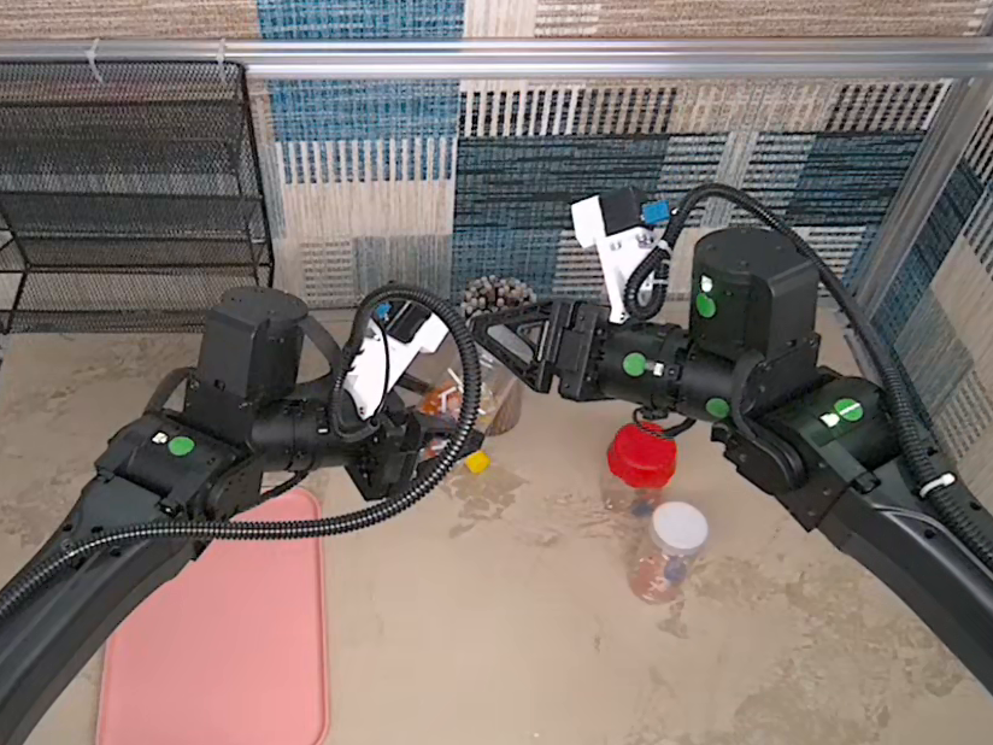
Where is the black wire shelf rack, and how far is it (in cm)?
(72, 192), 111.5 cm
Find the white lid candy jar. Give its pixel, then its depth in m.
(660, 576), 0.938 m
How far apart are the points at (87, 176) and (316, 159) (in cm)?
27.8
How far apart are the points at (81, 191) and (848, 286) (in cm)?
102.0
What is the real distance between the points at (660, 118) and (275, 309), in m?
0.668
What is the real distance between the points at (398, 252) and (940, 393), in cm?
69.0
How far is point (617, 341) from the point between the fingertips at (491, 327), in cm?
11.1
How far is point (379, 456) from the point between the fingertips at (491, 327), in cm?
13.7
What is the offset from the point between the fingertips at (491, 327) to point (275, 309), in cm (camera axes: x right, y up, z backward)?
-15.0, 0.3, 10.1
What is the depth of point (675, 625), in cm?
95.1
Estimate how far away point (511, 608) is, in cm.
96.1
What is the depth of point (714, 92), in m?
1.033
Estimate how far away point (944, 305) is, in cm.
110.0
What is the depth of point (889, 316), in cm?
121.9
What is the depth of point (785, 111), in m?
1.058
